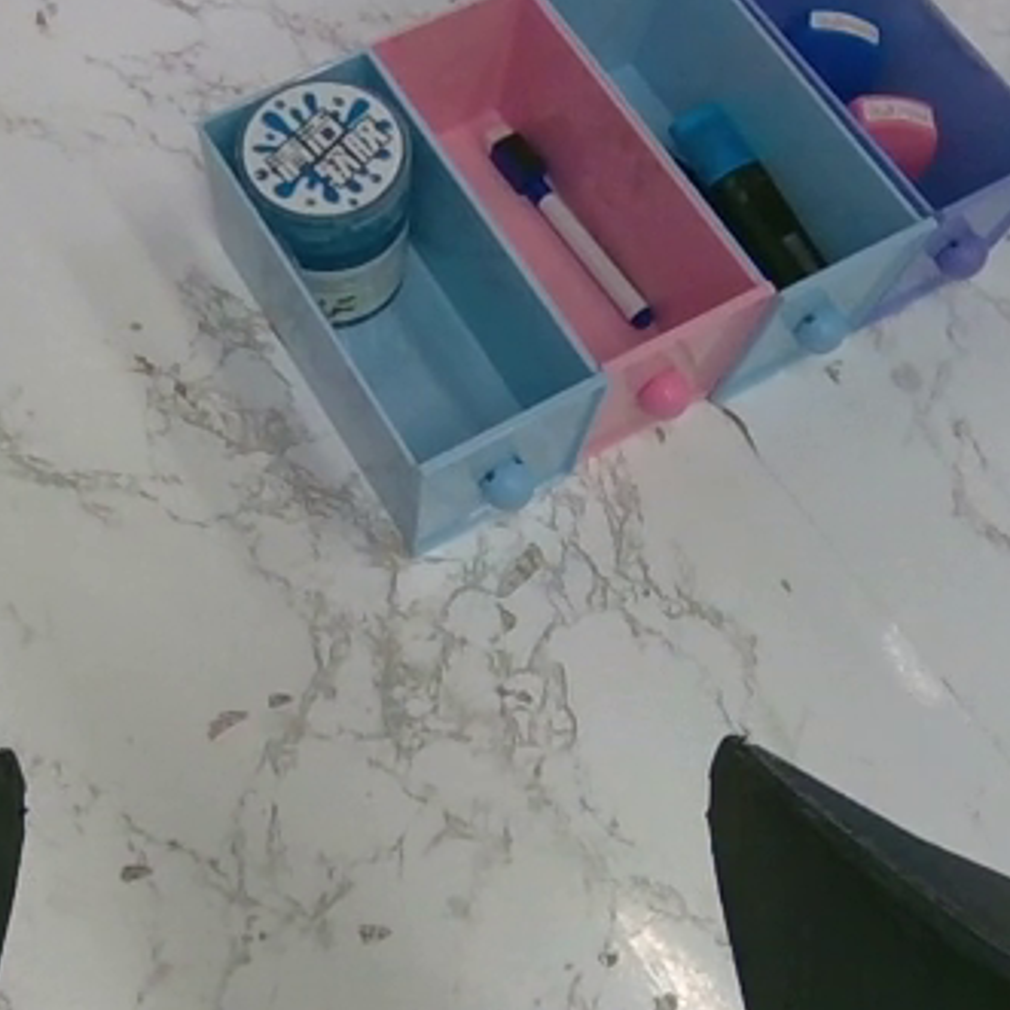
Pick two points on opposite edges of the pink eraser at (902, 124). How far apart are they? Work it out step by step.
True span ≈ 3.6 cm
Endpoints: (873, 94), (933, 155)
Span in the image = √((933 − 873)² + (155 − 94)²) = 86 px
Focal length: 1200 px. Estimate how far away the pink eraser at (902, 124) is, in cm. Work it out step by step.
Depth = focal length × true span ÷ span in the image = 1200 × 3.6 ÷ 86 = 50.2 cm
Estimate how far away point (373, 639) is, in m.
0.451
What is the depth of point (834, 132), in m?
0.464
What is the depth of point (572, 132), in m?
0.490
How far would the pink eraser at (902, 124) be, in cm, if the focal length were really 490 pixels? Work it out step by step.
Depth = focal length × true span ÷ span in the image = 490 × 3.6 ÷ 86 = 20.5 cm
